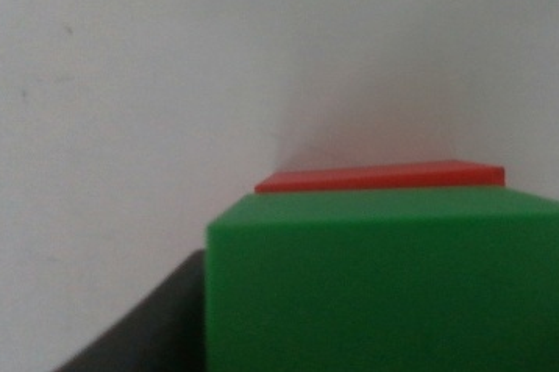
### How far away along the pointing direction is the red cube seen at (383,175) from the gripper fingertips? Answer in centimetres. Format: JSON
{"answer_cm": 6.1}

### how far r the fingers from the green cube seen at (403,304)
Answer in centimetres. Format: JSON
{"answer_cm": 2.5}

